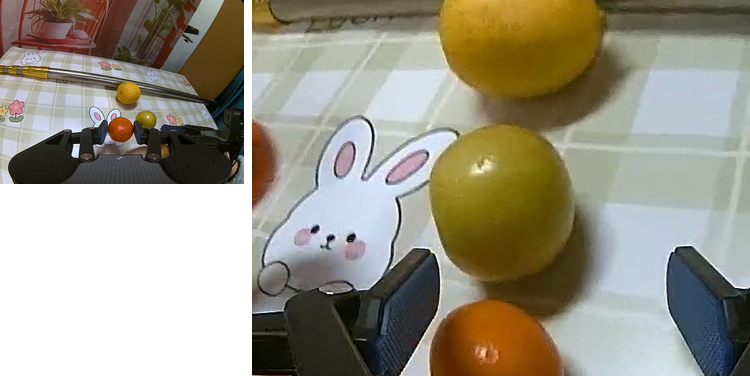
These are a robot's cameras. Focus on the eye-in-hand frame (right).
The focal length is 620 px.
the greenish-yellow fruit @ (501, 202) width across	1.7 in.
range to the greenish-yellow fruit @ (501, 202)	7.0 in.
